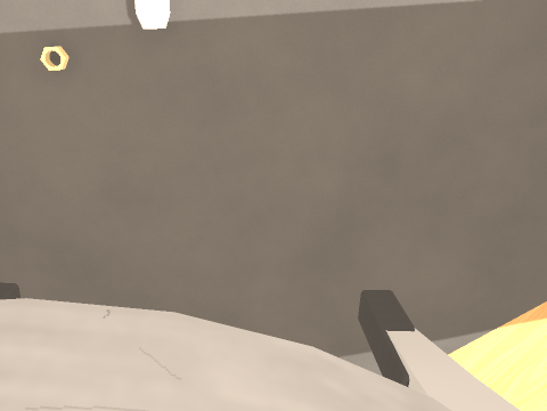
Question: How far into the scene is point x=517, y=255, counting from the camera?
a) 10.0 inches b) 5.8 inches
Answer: a) 10.0 inches

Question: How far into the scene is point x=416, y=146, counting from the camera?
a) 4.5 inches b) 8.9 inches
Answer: b) 8.9 inches

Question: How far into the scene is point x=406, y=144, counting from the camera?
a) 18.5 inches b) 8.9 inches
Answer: b) 8.9 inches

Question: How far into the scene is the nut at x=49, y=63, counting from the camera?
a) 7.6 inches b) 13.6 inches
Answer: a) 7.6 inches

